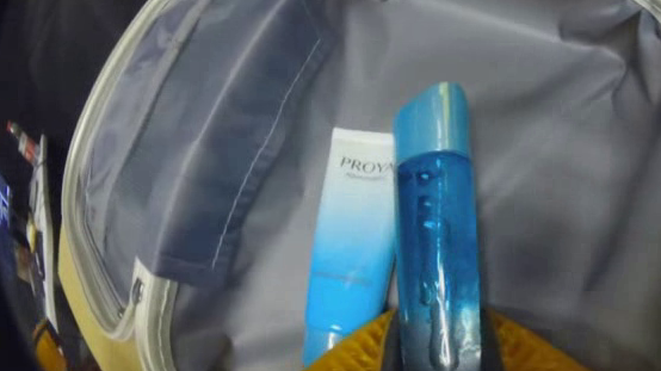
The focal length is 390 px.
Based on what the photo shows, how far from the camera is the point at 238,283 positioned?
0.191 metres

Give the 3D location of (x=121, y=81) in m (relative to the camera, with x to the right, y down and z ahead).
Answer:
(-0.210, -0.109, 0.329)

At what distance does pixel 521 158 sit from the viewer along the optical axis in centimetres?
17.5

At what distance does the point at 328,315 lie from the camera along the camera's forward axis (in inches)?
5.79

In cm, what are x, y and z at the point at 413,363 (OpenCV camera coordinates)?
(2.4, 6.7, 11.7)

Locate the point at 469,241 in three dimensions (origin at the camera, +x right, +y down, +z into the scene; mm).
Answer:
(47, 22, 126)

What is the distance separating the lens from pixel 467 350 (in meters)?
0.110

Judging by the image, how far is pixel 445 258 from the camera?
0.125 metres

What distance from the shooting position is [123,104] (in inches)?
12.07

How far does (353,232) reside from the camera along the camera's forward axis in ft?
0.508

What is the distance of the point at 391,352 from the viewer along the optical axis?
0.112m

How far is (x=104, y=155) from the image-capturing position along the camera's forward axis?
0.295 m
